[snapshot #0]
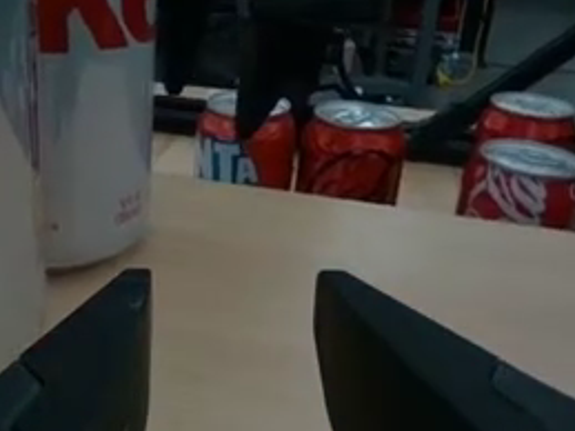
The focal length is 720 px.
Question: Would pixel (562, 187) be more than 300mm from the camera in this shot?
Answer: Yep

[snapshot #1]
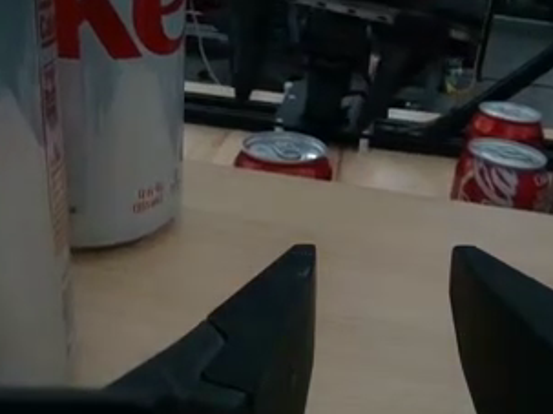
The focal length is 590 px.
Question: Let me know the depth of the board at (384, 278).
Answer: 217mm

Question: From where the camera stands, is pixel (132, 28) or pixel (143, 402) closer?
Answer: Pixel (143, 402)

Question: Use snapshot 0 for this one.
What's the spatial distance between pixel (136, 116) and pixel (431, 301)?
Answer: 107mm

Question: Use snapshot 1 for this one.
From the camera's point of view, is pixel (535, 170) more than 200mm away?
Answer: Yep

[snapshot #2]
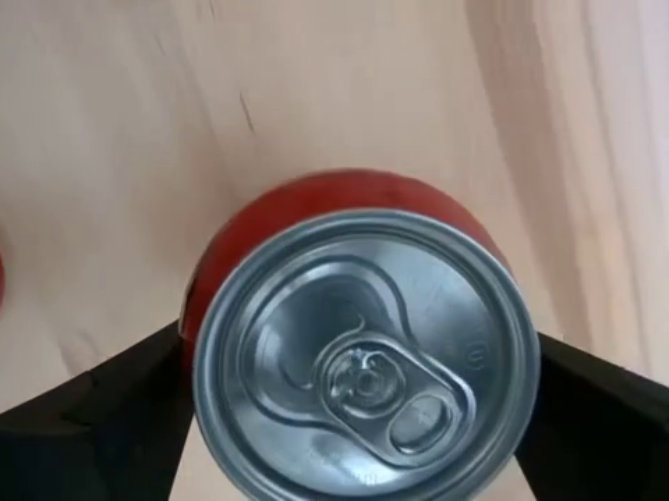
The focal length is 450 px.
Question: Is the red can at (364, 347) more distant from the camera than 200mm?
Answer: Nope

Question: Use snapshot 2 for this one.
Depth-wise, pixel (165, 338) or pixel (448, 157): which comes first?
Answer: Pixel (165, 338)

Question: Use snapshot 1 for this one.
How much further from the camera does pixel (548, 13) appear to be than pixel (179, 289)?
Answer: 3564mm

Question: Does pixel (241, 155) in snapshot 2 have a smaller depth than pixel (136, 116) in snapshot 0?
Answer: Yep

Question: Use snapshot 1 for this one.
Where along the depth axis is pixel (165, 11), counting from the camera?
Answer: 189mm

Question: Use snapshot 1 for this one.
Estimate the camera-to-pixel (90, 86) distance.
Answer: 185mm

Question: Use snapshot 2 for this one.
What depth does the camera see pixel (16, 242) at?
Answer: 165mm

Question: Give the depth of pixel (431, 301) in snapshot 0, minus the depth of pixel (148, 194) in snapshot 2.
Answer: 62mm

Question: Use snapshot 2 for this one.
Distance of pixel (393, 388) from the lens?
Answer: 72mm

